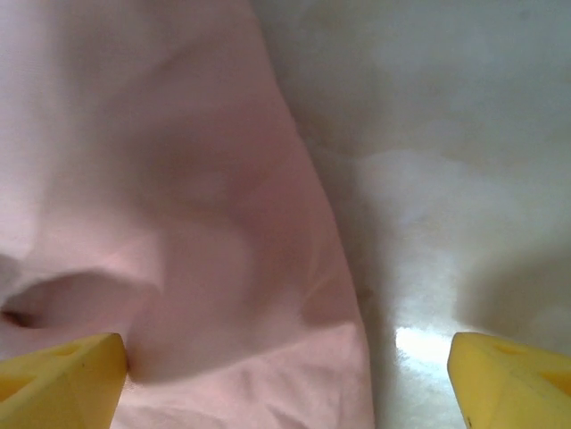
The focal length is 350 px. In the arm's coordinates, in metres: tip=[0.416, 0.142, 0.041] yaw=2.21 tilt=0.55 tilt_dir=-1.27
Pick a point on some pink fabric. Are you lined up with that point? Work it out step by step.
Pink fabric: pixel (167, 221)
Where the gripper would land: (316, 318)
Offset right in the image ≈ -0.050 m
Offset up in the image ≈ 0.027 m
Image right, in the arm's axes = (cos(yaw), sin(yaw)) = (cos(2.21), sin(2.21)) = (-0.597, 0.803)
Image up, in the arm's axes = (-sin(yaw), cos(yaw)) = (-0.803, -0.597)
Move = offset right * image right + offset up * image up = -0.050 * (-0.597, 0.803) + 0.027 * (-0.803, -0.597) = (0.008, -0.056) m
Goal = tip + move = (0.416, 0.142) + (0.008, -0.056) = (0.424, 0.086) m
Distance to move = sqrt(0.008^2 + (-0.056)^2) = 0.057 m
Lined up (within 0.02 m)? 0.057 >= 0.02, so no
